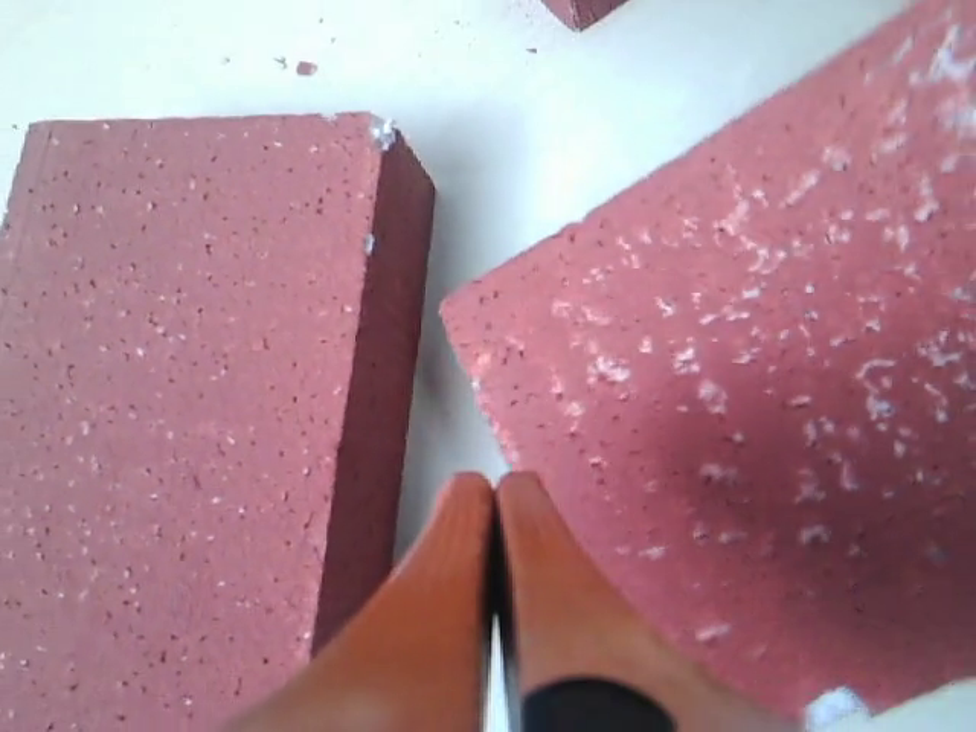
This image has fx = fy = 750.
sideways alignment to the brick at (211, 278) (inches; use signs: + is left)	+3.0
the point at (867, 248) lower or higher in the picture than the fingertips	higher
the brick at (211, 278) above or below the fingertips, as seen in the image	above
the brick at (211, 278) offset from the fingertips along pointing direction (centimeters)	9.4
